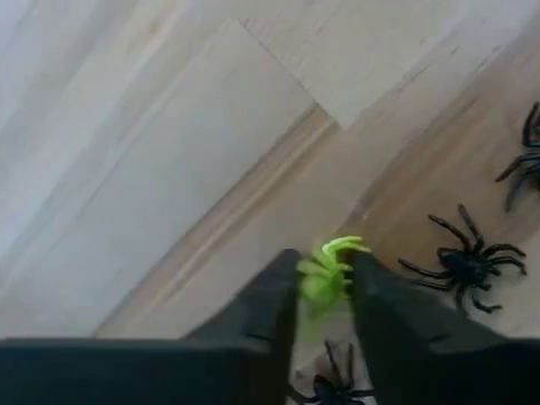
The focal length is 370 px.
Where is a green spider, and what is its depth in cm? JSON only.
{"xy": [324, 281], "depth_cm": 10.0}
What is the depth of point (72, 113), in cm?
10.2
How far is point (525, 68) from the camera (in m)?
0.08
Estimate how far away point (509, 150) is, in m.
0.09
